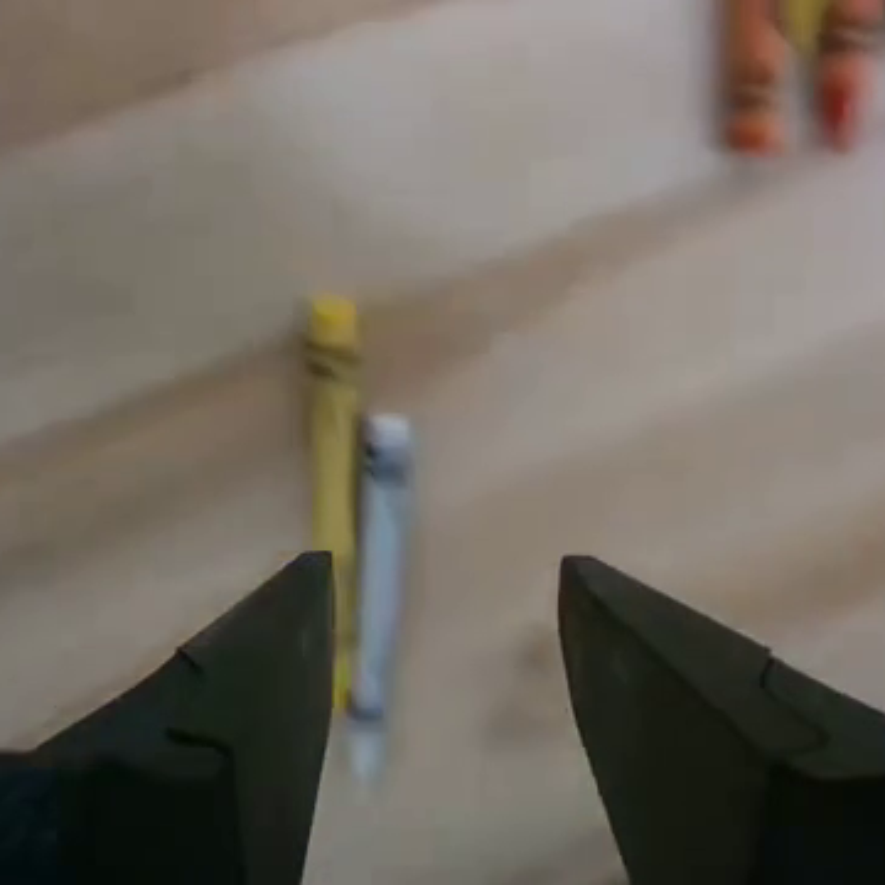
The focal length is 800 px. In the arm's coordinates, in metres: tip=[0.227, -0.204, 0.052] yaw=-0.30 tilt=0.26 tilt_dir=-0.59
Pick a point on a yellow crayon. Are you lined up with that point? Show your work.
Yellow crayon: pixel (335, 328)
Spot straight below the gripper: (360, 433)
Gap right in the picture: about -0.005 m
Gap up in the picture: about 0.022 m
Picture right, in the arm's axes = (cos(yaw), sin(yaw)) = (cos(-0.30), sin(-0.30)) = (0.955, -0.296)
Picture up, in the arm's axes = (-sin(yaw), cos(yaw)) = (0.296, 0.955)
Move = gap right * picture right + gap up * picture up = -0.005 * (0.955, -0.296) + 0.022 * (0.296, 0.955) = (0.002, 0.022) m
Goal = tip + move = (0.227, -0.204) + (0.002, 0.022) = (0.229, -0.182) m
Distance to move = sqrt(0.002^2 + 0.022^2) = 0.022 m
Lined up (within 0.02 m)? 0.022 >= 0.02, so no
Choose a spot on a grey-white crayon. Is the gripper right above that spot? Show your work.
Grey-white crayon: pixel (384, 465)
Spot straight below the gripper: (360, 433)
Gap right in the picture: about 0.005 m
Gap up in the picture: about -0.008 m
Picture right, in the arm's axes = (cos(yaw), sin(yaw)) = (cos(-0.30), sin(-0.30)) = (0.955, -0.296)
Picture up, in the arm's axes = (-sin(yaw), cos(yaw)) = (0.296, 0.955)
Move = gap right * picture right + gap up * picture up = 0.005 * (0.955, -0.296) + (-0.008) * (0.296, 0.955) = (0.002, -0.009) m
Goal = tip + move = (0.227, -0.204) + (0.002, -0.009) = (0.229, -0.213) m
Distance to move = sqrt(0.002^2 + (-0.009)^2) = 0.009 m
Lined up (within 0.02 m)? 0.009 < 0.02, so yes
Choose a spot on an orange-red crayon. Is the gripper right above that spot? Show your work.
Orange-red crayon: pixel (844, 89)
Spot straight below the gripper: (360, 433)
Gap right in the picture: about 0.095 m
Gap up in the picture: about 0.063 m
Picture right, in the arm's axes = (cos(yaw), sin(yaw)) = (cos(-0.30), sin(-0.30)) = (0.955, -0.296)
Picture up, in the arm's axes = (-sin(yaw), cos(yaw)) = (0.296, 0.955)
Move = gap right * picture right + gap up * picture up = 0.095 * (0.955, -0.296) + 0.063 * (0.296, 0.955) = (0.109, 0.032) m
Goal = tip + move = (0.227, -0.204) + (0.109, 0.032) = (0.336, -0.172) m
Distance to move = sqrt(0.109^2 + 0.032^2) = 0.114 m
Lined up (within 0.02 m)? 0.114 >= 0.02, so no
